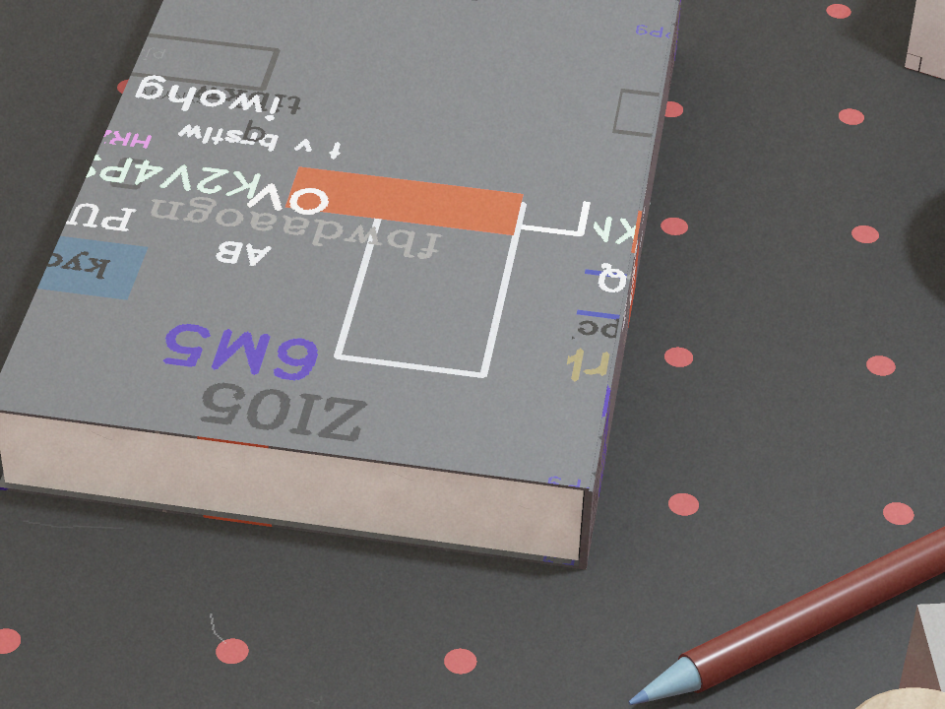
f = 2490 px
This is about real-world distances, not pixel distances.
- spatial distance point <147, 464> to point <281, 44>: 0.168 meters
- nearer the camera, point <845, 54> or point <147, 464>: point <147, 464>
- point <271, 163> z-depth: 0.722 meters
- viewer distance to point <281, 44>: 0.764 meters
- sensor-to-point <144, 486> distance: 0.660 meters
